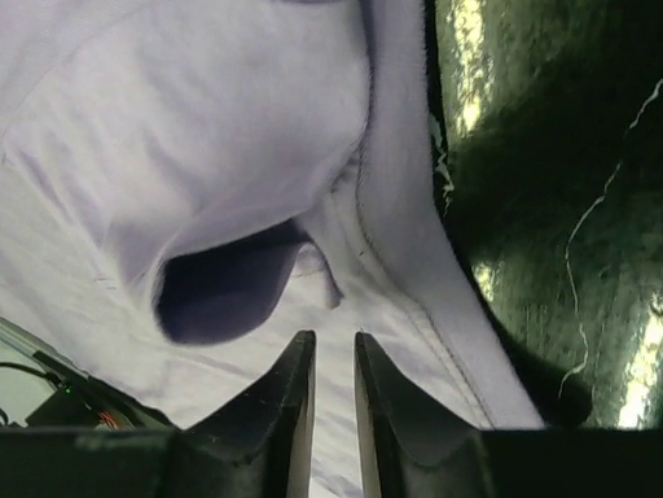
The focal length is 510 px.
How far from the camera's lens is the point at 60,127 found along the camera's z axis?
21.1 cm

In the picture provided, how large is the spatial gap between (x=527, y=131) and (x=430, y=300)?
5.9 centimetres

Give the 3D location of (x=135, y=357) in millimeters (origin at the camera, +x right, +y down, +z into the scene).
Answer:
(-146, 81, 374)

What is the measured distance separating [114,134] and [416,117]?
0.416 ft

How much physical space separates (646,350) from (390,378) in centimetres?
6.4

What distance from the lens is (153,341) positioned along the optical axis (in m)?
0.324

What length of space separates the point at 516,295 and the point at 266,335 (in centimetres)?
12.3

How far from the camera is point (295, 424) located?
0.083 metres

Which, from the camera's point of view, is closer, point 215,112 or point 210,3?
point 210,3

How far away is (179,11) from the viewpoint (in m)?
0.131

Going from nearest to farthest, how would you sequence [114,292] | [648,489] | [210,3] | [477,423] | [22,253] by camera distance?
[648,489] → [210,3] → [477,423] → [114,292] → [22,253]

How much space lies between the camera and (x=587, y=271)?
0.114 metres

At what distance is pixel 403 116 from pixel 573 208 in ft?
0.136

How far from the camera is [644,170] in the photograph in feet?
0.307

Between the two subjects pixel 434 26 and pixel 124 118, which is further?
pixel 124 118

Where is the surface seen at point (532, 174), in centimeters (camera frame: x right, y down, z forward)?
(4.3, -1.6, 10.7)

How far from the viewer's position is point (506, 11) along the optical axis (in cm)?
9.1

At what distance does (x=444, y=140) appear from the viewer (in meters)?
0.115

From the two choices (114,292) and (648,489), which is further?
(114,292)

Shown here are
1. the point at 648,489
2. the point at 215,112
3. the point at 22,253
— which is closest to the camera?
the point at 648,489

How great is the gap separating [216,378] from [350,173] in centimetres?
20.6

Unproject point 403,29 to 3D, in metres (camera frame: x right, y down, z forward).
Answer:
(0.014, -0.044, 0.104)

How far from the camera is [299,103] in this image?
0.403 feet
